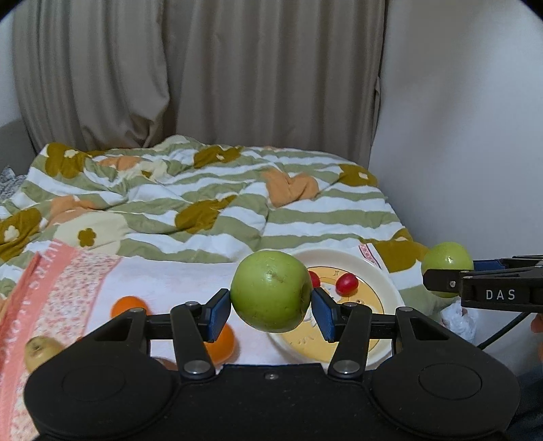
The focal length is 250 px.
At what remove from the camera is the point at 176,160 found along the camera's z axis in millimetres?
1030

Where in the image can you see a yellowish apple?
(40, 349)

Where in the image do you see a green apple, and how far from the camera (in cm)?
[270, 294], 13.3 cm

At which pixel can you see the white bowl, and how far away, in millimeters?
(387, 288), 346 millimeters

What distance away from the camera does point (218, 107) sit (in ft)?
4.046

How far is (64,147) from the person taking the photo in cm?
82.3

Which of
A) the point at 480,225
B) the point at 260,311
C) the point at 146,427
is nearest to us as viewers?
the point at 146,427

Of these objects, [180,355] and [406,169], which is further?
[406,169]

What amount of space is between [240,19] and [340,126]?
82.2 centimetres

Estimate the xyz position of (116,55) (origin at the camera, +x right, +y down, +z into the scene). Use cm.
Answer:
(-76.0, -88.8, 82.4)

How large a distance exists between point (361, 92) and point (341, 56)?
0.231 meters

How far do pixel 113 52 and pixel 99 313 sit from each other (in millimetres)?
1273

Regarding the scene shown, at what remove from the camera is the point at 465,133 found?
2.019 feet

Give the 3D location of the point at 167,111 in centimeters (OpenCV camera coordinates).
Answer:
(-55.6, -66.1, 114.5)

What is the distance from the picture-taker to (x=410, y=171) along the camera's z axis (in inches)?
37.98

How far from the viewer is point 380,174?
121.4 centimetres

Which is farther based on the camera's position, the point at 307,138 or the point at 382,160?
the point at 307,138

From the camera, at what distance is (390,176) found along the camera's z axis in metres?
1.128

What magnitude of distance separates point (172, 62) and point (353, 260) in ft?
4.102

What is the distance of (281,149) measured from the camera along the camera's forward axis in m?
1.257
